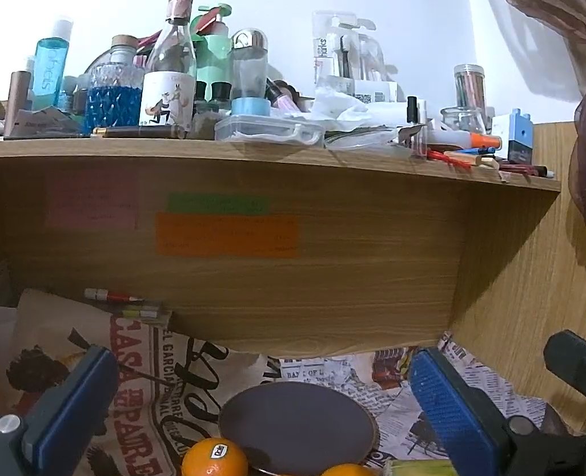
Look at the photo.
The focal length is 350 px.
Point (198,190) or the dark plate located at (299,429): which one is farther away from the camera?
point (198,190)
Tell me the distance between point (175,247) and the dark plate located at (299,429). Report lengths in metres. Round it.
0.31 m
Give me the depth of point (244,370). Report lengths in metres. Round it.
0.49 m
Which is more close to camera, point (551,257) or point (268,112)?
point (268,112)
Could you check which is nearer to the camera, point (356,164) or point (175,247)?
point (356,164)
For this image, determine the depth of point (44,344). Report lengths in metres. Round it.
0.32 m
